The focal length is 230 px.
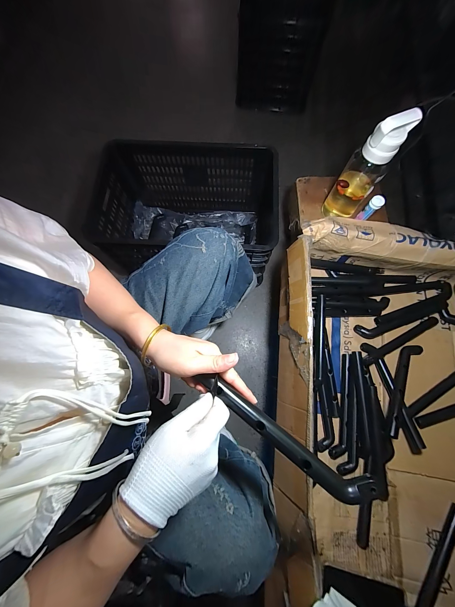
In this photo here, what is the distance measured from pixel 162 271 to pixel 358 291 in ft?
1.668

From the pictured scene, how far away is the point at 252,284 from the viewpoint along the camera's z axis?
66.4 cm

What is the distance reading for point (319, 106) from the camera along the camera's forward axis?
3.346 feet

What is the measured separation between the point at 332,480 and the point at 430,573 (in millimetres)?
499

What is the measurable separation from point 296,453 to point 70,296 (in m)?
0.297

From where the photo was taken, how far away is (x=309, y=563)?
38.7 centimetres

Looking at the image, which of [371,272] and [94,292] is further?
[371,272]

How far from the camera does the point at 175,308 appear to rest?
1.580 feet

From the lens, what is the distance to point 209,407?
268 mm

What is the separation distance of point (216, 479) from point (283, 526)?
227 millimetres

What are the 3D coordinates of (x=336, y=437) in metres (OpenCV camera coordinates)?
(0.263, 0.322, 0.542)

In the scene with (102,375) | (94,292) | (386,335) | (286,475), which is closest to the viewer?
(102,375)

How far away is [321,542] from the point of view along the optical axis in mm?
499

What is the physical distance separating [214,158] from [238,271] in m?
0.416

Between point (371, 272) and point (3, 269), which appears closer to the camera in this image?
point (3, 269)

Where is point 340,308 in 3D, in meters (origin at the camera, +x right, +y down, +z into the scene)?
(0.306, 0.013, 0.608)

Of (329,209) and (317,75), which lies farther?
(317,75)

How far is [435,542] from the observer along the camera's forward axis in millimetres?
476

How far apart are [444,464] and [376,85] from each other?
1.383m

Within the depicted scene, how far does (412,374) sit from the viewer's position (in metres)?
0.573

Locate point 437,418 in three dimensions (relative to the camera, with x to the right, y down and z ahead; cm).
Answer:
(49.7, 27.3, 53.3)

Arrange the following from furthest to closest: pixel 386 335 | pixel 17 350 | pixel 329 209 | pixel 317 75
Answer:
1. pixel 317 75
2. pixel 329 209
3. pixel 386 335
4. pixel 17 350

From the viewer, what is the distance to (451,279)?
0.616 metres
